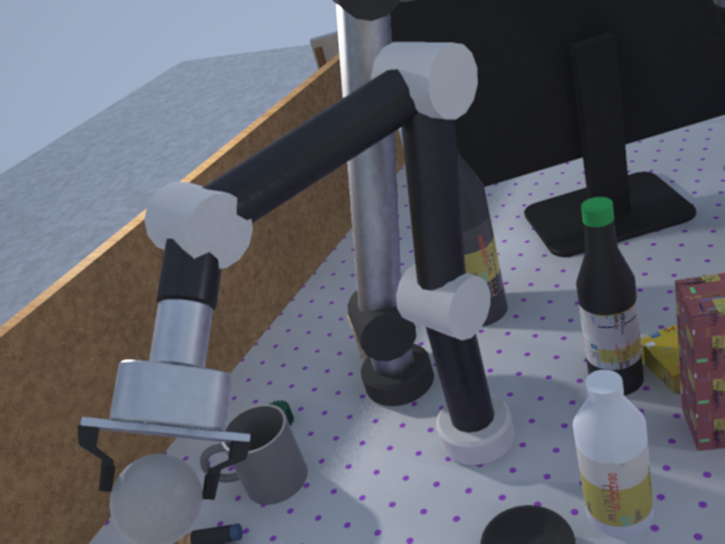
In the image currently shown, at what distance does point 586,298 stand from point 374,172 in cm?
25.8

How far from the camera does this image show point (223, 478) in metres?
0.857

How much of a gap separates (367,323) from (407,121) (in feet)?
0.937

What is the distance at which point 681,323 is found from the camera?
0.720 meters

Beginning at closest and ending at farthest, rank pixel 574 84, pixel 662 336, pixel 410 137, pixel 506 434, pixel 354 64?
pixel 410 137
pixel 354 64
pixel 506 434
pixel 662 336
pixel 574 84

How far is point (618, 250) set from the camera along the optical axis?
76.5 cm

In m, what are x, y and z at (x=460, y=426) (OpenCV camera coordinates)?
(0.106, 0.166, 0.804)

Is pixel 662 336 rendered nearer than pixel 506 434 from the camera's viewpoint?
No

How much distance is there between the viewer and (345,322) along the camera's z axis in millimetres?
1100

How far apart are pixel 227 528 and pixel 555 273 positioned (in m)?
0.564

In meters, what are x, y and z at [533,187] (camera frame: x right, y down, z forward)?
(0.295, -0.146, 1.292)

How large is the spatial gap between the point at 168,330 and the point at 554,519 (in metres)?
0.402

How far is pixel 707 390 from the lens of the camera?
706mm

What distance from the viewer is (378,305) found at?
2.824 feet

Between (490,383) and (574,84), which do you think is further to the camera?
(574,84)

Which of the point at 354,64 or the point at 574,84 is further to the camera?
the point at 574,84

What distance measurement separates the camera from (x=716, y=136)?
1.273 meters

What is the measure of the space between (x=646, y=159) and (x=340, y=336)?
62.0 cm

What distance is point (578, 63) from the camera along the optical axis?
1001mm

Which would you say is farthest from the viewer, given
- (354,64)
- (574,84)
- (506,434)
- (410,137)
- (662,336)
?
(574,84)

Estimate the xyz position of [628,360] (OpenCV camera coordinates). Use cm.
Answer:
(28.8, 9.6, 81.2)

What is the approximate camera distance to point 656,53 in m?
1.035

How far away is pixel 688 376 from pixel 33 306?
0.710 metres
